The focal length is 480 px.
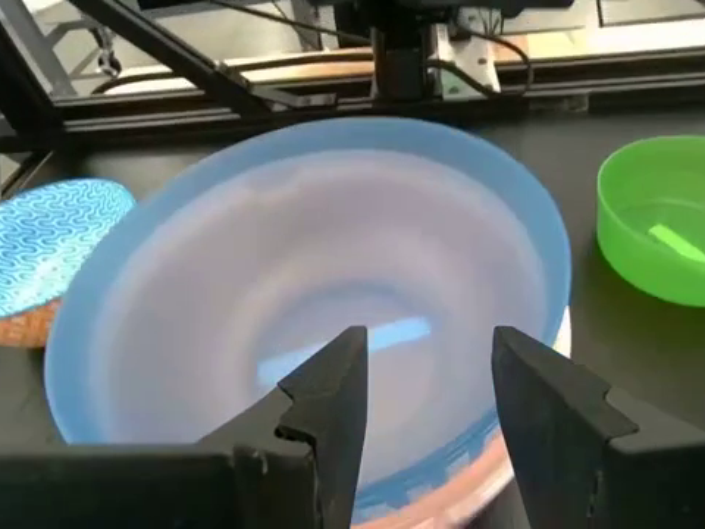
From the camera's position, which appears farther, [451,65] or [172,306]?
[451,65]

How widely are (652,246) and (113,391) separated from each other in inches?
10.73

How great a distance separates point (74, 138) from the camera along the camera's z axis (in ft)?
1.60

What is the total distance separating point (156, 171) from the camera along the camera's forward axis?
448 mm

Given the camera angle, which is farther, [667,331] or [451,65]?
[451,65]

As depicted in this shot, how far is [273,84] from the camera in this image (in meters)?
0.50

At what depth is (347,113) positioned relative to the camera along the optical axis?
0.44m

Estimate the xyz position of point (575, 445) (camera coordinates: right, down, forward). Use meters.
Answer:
(0.031, 0.025, 0.064)

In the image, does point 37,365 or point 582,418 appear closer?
point 582,418

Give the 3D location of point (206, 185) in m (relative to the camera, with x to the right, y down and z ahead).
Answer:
(-0.067, -0.036, 0.223)

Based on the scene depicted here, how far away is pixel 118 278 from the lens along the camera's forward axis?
0.687 ft

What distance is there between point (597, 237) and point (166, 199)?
0.26 meters

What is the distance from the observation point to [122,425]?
0.19 metres

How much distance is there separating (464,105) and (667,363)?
28.4 centimetres

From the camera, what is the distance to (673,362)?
24.7 cm

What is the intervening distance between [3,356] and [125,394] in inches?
7.27

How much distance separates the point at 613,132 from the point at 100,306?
1.350ft

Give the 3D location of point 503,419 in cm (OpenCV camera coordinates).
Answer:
(3.0, 3.1, 9.3)

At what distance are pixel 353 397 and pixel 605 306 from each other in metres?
0.25

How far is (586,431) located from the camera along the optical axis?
0.06 metres

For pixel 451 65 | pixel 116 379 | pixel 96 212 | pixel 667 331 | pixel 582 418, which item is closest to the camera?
pixel 582 418

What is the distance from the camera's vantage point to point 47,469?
36 millimetres

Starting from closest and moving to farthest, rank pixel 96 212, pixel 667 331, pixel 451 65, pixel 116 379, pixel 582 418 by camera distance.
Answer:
pixel 582 418 < pixel 116 379 < pixel 667 331 < pixel 96 212 < pixel 451 65
